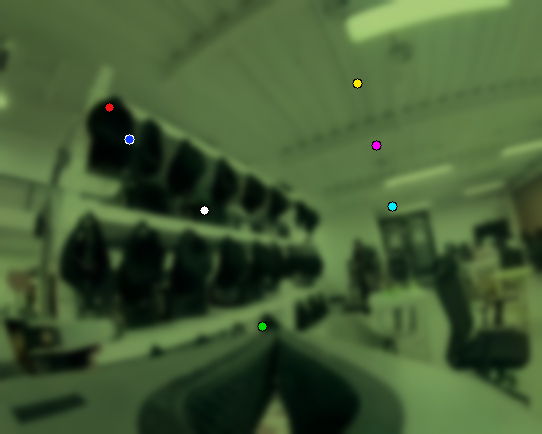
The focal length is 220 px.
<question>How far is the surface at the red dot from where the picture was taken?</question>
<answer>Maybe 57.8 cm.</answer>
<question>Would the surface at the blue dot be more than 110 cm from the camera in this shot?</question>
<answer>no</answer>
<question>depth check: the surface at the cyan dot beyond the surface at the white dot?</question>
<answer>yes</answer>
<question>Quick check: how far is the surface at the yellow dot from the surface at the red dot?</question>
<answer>Straight line: 216.5 cm.</answer>
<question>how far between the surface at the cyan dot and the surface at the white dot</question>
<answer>Best guess: 475.1 cm.</answer>
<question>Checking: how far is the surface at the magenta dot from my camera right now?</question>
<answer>It's about 310.0 cm away.</answer>
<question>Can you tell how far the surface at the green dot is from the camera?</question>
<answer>The depth is 108.2 cm.</answer>
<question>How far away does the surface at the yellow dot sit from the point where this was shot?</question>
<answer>Depth: 191.6 cm.</answer>
